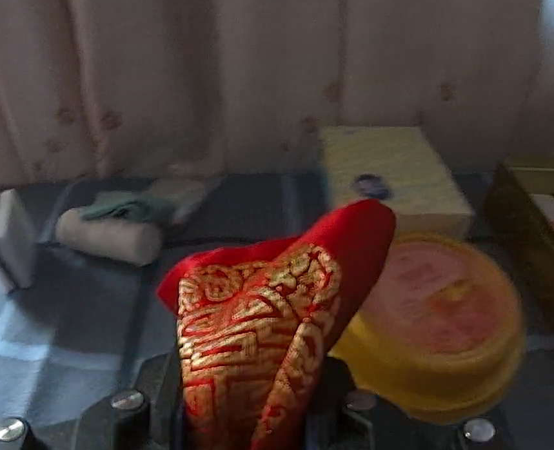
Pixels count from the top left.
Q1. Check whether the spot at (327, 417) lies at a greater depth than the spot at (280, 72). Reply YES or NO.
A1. NO

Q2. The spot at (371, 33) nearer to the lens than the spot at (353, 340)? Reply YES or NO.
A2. NO

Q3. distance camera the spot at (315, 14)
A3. approximately 10.1 inches

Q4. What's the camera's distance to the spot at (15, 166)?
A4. approximately 12.3 inches

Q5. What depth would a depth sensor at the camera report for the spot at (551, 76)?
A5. approximately 11.6 inches

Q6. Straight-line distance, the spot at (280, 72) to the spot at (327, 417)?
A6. approximately 10.4 inches

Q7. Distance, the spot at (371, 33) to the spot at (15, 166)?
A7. approximately 13.2 inches

